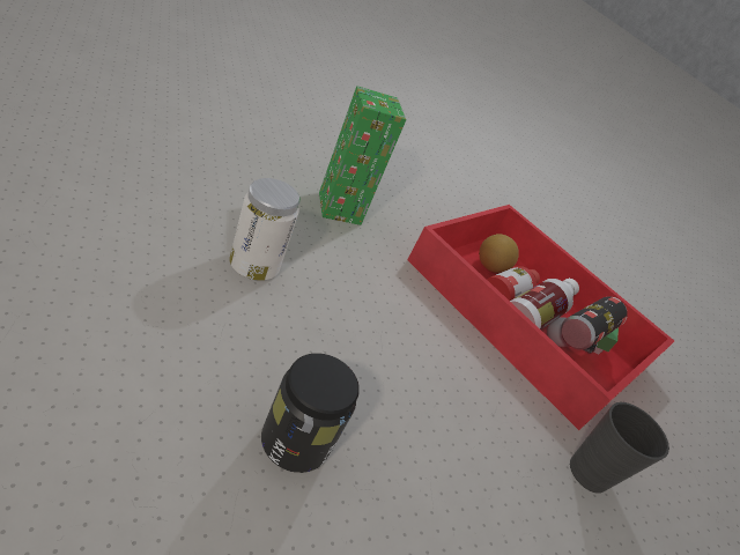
### Give me the depth of the can @ (593, 323). Use centimetres. Answer in JSON.
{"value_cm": 81.0}

### So how far away from us is the spot at pixel (31, 103) in this picture (centimetres)? Answer in JSON.
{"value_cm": 90.5}

### Distance, the spot at pixel (642, 427) to the can @ (593, 323) (centimetres)? Answer in JSON.
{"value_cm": 16.4}

